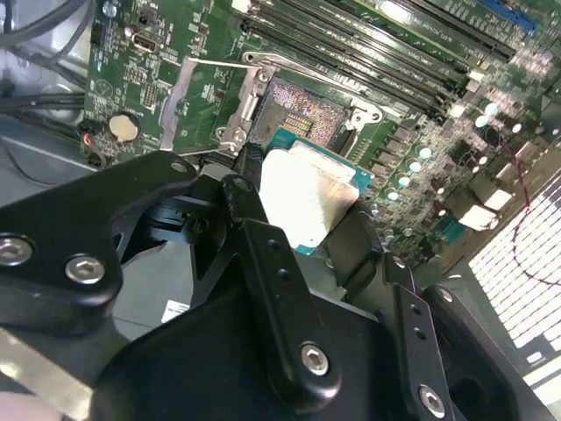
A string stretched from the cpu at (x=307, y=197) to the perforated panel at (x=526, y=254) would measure eighteen centimetres.
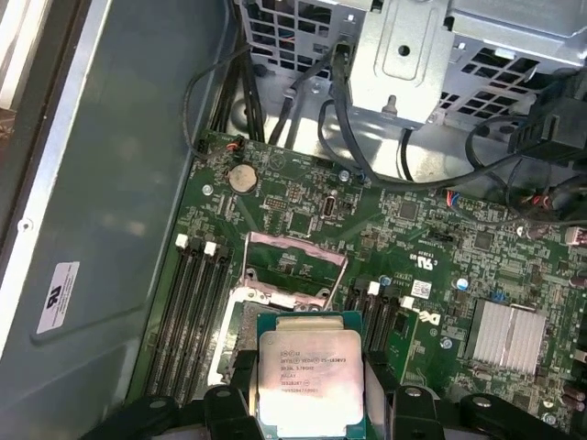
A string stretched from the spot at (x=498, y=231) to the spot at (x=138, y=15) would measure twenty-six centimetres.
